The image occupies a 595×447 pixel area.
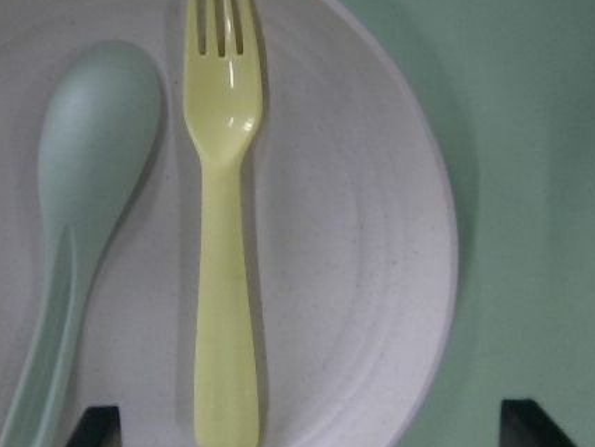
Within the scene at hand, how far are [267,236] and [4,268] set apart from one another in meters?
0.09

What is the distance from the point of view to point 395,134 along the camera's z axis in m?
0.20

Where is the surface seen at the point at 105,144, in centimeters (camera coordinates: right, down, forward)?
(-6.1, -2.5, 20.3)

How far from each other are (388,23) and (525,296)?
0.338ft

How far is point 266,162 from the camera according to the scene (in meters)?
0.21

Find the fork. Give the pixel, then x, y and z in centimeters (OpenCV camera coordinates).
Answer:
[226, 268], at (-2.3, 1.5, 21.3)

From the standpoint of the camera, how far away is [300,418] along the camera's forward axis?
9.08 inches

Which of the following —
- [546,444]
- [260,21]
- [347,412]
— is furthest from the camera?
[347,412]

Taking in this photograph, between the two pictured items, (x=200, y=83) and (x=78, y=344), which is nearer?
(x=200, y=83)

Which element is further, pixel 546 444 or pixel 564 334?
pixel 564 334

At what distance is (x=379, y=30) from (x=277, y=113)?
1.68 inches

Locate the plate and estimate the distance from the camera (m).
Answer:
(368,268), 0.221 m

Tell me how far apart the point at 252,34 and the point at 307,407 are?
0.420 ft

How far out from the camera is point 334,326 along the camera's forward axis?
226 mm

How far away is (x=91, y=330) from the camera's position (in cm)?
22.6

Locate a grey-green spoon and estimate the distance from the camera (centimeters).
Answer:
(81,226), 20.9 centimeters

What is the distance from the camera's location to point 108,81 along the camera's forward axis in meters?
0.20

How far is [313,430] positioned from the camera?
227 mm

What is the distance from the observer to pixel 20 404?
0.23 m

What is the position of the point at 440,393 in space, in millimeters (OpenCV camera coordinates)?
(50, 59, 233)
